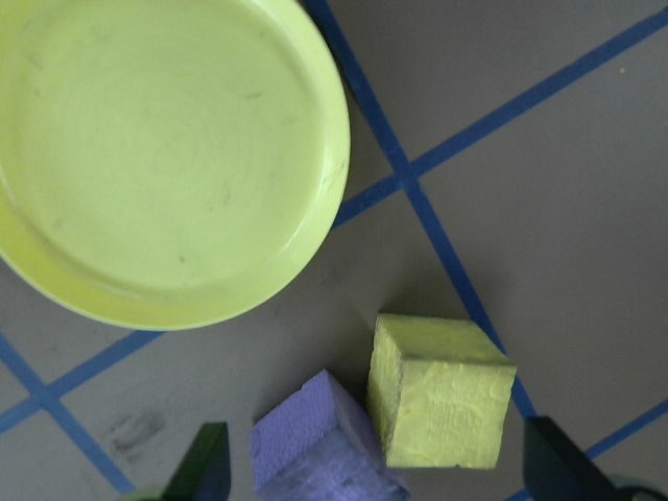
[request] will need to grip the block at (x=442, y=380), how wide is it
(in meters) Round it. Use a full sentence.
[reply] A gripper closing on the block at (x=442, y=380) needs an opening of about 0.08 m.
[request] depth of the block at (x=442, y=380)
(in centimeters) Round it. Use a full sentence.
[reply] From the viewpoint of this photo, the block at (x=442, y=380) is 24 cm away.
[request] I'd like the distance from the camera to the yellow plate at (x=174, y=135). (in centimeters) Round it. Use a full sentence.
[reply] In this image, the depth of the yellow plate at (x=174, y=135) is roughly 25 cm.
